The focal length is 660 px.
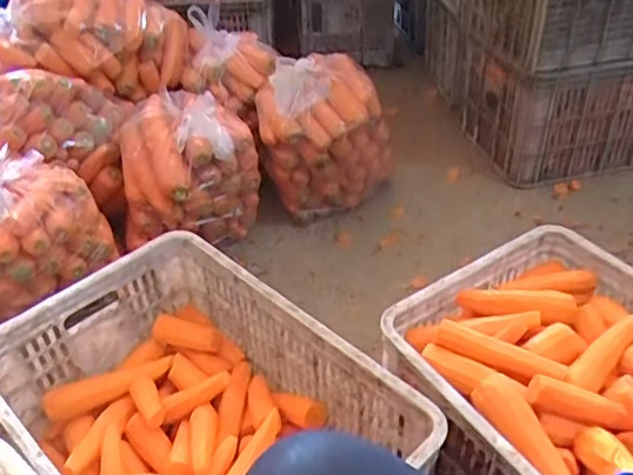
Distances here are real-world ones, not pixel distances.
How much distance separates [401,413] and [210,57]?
108.8 cm

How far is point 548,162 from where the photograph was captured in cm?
167.2

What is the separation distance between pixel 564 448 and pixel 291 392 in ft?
1.32

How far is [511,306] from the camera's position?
86.1 cm

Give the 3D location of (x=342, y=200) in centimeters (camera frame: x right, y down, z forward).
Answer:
(5.9, -8.3, 148.1)

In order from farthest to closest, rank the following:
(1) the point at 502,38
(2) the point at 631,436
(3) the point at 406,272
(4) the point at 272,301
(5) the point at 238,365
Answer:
1. (1) the point at 502,38
2. (3) the point at 406,272
3. (5) the point at 238,365
4. (4) the point at 272,301
5. (2) the point at 631,436

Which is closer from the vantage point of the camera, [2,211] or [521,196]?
[2,211]

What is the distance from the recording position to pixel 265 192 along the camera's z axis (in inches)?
58.03

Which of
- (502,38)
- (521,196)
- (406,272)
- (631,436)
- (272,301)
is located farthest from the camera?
(502,38)

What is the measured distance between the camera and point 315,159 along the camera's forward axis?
1.40 metres

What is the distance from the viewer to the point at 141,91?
1538mm

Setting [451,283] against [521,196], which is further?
[521,196]

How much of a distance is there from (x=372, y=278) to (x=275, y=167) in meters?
0.34

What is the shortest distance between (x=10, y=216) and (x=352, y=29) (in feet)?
4.86

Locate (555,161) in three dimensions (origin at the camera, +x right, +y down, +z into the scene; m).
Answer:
(0.597, -0.189, 1.650)

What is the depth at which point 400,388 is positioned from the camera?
765 millimetres

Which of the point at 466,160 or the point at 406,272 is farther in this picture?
the point at 466,160

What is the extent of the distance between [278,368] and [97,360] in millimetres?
276

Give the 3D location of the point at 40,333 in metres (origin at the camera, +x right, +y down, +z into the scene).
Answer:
(-0.383, 0.133, 0.920)

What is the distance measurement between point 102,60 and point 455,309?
3.198 feet

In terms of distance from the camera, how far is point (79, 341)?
3.177ft

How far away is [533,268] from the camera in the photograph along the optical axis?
38.04 inches

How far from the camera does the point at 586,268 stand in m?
0.96
